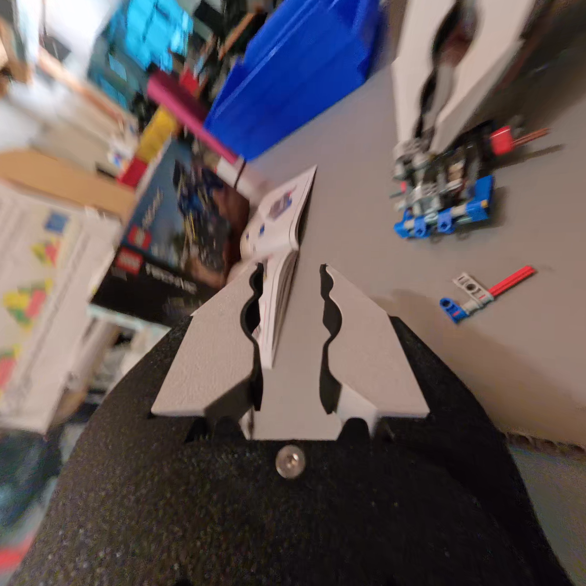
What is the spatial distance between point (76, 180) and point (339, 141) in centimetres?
37.2

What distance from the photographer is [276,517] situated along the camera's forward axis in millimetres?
43

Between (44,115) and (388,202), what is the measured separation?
779.9 cm

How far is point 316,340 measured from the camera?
21.5cm

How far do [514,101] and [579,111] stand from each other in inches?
1.78

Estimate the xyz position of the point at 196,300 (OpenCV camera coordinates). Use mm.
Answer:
(-116, 9, 295)

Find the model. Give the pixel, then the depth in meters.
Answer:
(444, 196), 0.157 meters

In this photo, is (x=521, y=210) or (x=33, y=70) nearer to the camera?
(x=521, y=210)

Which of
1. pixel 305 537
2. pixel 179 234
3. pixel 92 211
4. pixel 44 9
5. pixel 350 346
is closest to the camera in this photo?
pixel 305 537

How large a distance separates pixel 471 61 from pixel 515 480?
196mm

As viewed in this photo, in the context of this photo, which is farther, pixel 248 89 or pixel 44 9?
pixel 44 9

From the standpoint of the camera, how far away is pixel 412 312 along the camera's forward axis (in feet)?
0.560

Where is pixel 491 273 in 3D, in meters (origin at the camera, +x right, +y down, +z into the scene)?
(0.120, -0.012, 0.149)

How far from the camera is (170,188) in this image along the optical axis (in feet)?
1.004

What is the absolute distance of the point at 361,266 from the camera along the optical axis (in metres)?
0.216

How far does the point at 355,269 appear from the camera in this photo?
219 millimetres

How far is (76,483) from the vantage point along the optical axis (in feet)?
0.164

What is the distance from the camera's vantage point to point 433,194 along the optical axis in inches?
6.09
